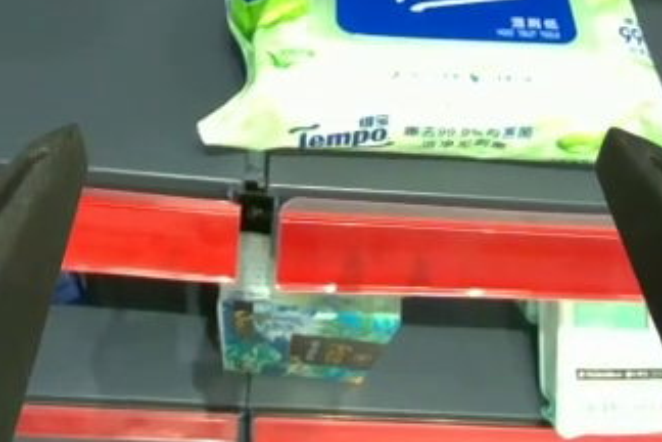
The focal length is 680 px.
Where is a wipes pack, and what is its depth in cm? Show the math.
Position in the image: (442, 41)
Opposite edges: (233, 34), (646, 51)
Size in pixels = √((646 − 233)² + (51 − 34)²) = 413 px
Real size ≈ 17.5 cm
Depth = focal length × real size / size in pixels = 680 × 17.5 / 413 = 28.8 cm
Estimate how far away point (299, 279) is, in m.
0.304
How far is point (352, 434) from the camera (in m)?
0.650
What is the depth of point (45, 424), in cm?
63.2
